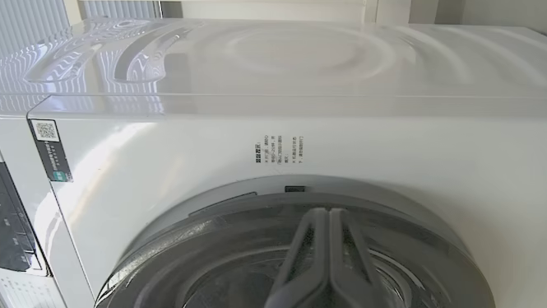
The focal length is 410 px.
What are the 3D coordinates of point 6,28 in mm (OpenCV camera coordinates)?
(-728, -343, 1160)

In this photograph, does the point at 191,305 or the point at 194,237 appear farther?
the point at 191,305

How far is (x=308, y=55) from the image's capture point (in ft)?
1.666

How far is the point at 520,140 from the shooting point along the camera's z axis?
35.3cm

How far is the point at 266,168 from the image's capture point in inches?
15.20

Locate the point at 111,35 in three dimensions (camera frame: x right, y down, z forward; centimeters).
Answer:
(-23.6, -17.4, 61.6)

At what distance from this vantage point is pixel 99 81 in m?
0.450

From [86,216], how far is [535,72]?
52.8 centimetres

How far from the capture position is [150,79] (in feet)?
1.478

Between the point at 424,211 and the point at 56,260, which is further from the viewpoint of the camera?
the point at 56,260

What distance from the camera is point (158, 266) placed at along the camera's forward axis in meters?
0.402

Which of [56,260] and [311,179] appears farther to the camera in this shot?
[56,260]

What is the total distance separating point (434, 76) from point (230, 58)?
9.69 inches

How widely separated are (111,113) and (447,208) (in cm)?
33.9

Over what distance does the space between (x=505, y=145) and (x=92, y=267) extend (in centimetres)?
45.6

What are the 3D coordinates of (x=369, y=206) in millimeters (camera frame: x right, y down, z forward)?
(87, 48, 353)

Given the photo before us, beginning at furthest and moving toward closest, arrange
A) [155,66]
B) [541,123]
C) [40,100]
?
1. [155,66]
2. [40,100]
3. [541,123]

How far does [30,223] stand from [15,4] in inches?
36.68

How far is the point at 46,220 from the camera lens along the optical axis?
1.452ft

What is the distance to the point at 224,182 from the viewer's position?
0.398m

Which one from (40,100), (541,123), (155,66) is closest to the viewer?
(541,123)

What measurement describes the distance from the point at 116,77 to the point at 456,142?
36.4 centimetres

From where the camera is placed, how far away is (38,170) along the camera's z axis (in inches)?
16.17
